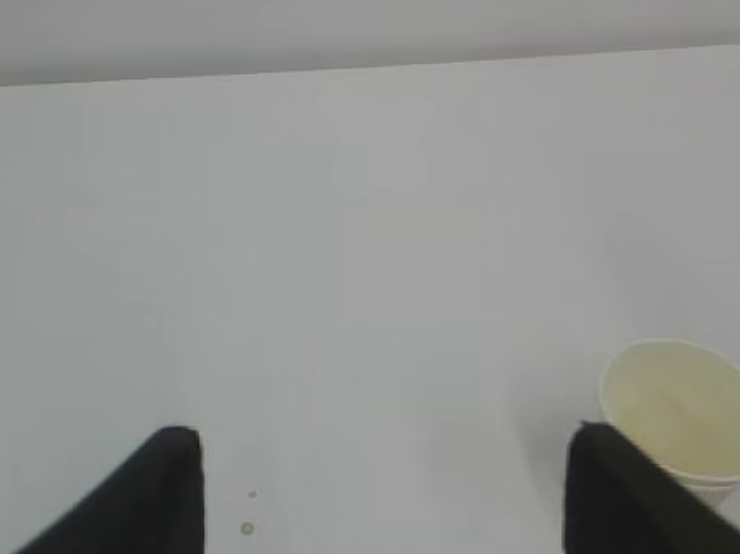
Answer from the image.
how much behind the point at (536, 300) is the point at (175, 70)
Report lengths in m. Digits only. 0.164
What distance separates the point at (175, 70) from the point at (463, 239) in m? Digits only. 0.286
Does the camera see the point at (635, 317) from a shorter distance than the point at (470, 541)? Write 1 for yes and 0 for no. 0
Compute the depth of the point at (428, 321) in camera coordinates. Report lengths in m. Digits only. 0.496
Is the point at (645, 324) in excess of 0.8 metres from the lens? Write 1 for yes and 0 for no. 0
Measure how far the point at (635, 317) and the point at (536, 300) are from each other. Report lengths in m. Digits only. 0.057
